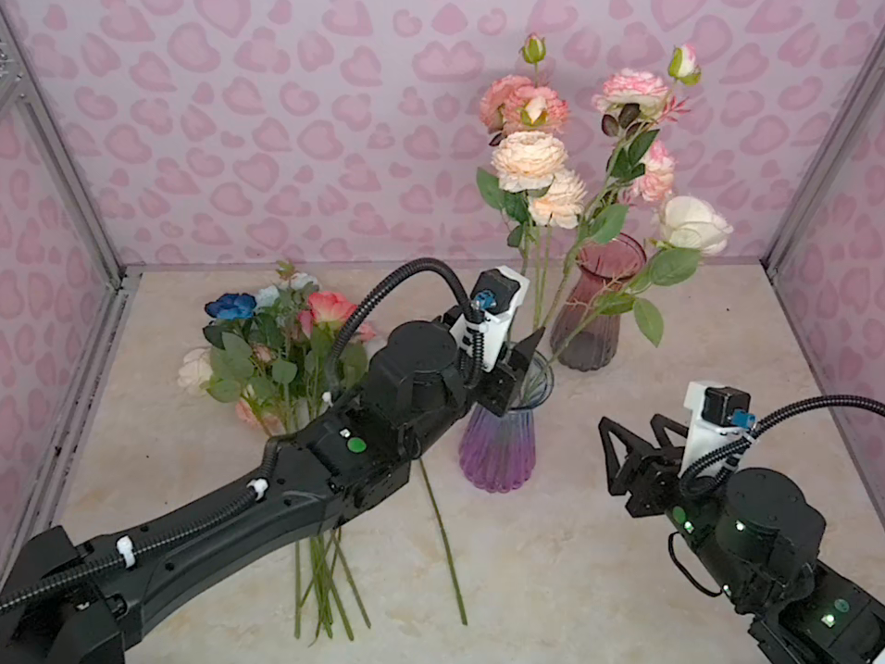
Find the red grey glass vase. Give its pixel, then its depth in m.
(584, 337), 1.040 m
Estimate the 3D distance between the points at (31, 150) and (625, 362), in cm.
95.7
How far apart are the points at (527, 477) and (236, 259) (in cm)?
66.0
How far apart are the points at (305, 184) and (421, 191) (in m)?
0.191
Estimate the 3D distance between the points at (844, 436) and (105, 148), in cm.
122.1
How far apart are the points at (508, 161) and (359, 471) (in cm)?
34.3
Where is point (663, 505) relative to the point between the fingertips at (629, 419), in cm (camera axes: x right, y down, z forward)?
0.7, 7.0, -8.2
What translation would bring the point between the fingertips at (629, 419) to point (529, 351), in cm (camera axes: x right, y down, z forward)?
-12.1, -7.6, -8.9
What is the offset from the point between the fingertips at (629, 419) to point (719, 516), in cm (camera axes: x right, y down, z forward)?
2.1, 5.6, -16.8
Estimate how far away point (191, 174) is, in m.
1.125
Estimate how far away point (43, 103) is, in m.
1.001
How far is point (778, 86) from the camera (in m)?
1.013
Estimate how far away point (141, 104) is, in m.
1.029
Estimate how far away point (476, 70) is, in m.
0.993
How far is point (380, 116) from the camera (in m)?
1.046
